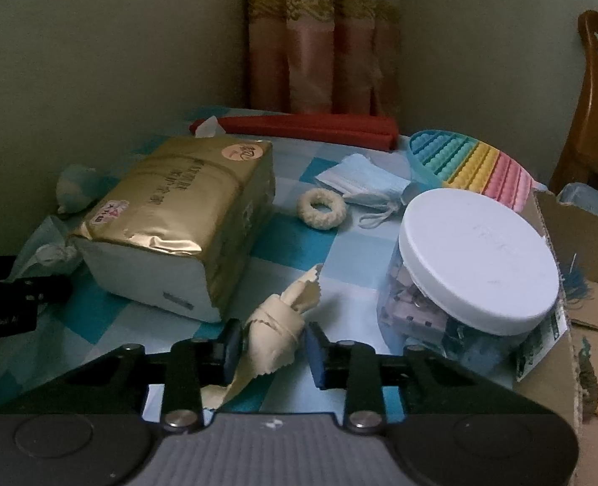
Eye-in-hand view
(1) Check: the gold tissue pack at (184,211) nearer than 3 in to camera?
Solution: no
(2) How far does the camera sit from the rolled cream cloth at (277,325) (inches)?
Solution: about 5.7 in
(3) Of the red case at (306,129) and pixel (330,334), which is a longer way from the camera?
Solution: the red case at (306,129)
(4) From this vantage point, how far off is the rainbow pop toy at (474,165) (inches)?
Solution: about 13.3 in
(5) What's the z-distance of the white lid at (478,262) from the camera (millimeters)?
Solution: about 128 mm
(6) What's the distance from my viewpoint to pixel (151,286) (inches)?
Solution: about 6.3 in
